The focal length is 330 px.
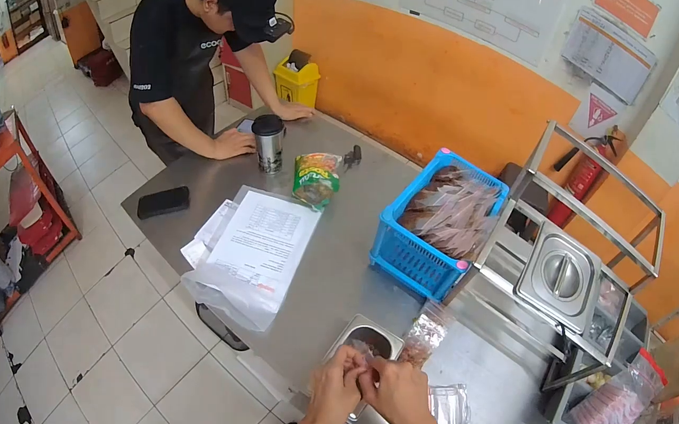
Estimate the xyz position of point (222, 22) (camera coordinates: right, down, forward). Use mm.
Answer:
(-307, -504, 709)

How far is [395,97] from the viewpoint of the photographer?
1896mm

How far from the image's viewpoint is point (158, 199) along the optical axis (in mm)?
840

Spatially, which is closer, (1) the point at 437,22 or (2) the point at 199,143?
(2) the point at 199,143

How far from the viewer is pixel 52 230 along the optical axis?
1.32 meters

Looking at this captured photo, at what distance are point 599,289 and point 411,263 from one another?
1.842 ft

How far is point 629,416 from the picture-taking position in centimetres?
38.4

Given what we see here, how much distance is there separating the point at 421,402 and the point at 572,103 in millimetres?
1581

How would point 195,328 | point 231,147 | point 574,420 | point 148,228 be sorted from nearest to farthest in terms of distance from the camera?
point 574,420, point 148,228, point 231,147, point 195,328

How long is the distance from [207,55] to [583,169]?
1709mm

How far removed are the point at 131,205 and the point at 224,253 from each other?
1.173 feet

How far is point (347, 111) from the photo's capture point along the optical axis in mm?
2272

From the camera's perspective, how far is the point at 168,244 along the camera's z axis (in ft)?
2.46

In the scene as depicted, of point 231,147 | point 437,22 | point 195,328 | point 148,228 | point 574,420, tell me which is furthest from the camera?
point 437,22

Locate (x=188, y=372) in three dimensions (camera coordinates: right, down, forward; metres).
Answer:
(-0.675, 0.695, 1.195)

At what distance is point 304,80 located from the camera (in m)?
2.12

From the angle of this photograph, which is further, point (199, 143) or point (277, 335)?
point (199, 143)

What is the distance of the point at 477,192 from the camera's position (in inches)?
27.37

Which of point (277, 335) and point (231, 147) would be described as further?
point (231, 147)

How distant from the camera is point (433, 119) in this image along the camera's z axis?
5.901 ft

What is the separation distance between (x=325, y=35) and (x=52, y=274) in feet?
7.57

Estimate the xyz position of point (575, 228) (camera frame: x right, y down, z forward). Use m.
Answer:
(1.301, 0.067, 1.449)

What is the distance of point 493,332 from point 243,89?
2223 mm
